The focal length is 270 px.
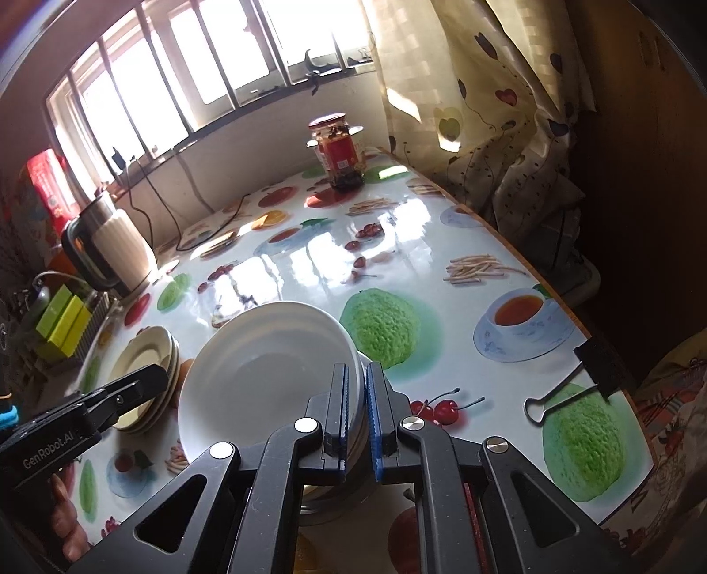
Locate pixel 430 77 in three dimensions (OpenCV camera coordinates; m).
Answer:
(0.146, -0.419, 0.367)

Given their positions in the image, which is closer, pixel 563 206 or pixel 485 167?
pixel 485 167

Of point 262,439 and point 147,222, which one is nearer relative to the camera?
point 262,439

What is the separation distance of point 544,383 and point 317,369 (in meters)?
0.160

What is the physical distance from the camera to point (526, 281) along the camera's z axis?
217 mm

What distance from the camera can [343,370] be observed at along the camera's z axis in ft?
0.366

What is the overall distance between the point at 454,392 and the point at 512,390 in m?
0.043

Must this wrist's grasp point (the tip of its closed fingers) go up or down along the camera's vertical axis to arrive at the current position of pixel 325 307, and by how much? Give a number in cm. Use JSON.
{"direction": "up", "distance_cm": 2.9}

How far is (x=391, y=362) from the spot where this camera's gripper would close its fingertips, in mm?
87

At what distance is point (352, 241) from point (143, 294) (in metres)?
0.462

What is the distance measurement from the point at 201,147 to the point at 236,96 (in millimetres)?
158

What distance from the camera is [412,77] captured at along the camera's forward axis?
39.5 cm

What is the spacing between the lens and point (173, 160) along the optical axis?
53.1 cm

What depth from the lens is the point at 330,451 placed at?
0.229 feet

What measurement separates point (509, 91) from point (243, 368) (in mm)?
679

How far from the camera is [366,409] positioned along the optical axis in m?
0.106

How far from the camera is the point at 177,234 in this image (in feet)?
2.074

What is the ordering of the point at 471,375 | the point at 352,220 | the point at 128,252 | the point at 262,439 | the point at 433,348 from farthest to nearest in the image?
the point at 128,252
the point at 352,220
the point at 433,348
the point at 471,375
the point at 262,439

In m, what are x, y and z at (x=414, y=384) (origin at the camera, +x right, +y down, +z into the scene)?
(0.046, 0.063, 0.192)

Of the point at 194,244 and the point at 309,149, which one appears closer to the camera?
the point at 194,244

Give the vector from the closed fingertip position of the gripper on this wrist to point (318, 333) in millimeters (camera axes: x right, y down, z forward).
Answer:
(-20, -19, 15)

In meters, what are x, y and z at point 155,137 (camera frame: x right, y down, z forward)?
(-0.530, -0.439, 0.486)

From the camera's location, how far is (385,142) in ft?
2.035

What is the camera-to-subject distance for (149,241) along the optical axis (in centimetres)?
61.6

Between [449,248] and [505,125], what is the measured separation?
39.1 centimetres

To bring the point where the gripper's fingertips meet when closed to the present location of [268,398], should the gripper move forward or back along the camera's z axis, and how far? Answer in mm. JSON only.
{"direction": "forward", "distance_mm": 21}

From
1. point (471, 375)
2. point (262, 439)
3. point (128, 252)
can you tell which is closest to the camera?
point (262, 439)
